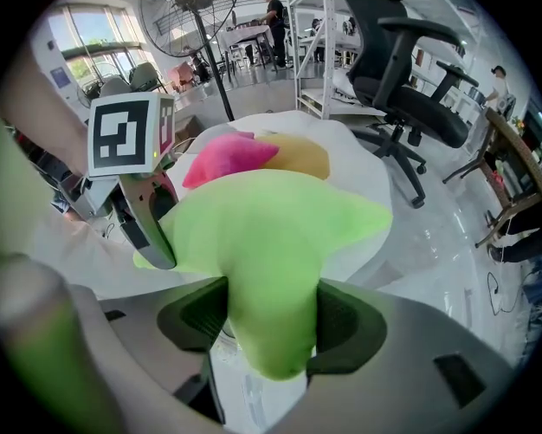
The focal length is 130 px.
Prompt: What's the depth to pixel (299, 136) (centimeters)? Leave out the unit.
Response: 48.2

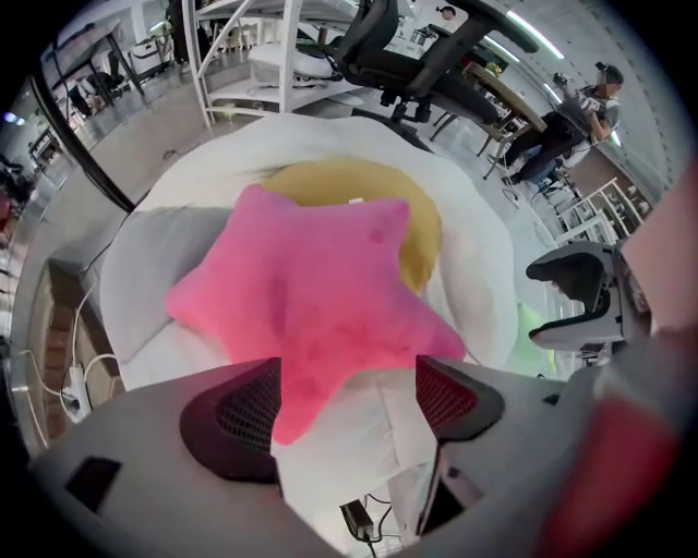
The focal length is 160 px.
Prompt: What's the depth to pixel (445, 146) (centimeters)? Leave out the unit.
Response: 101.3

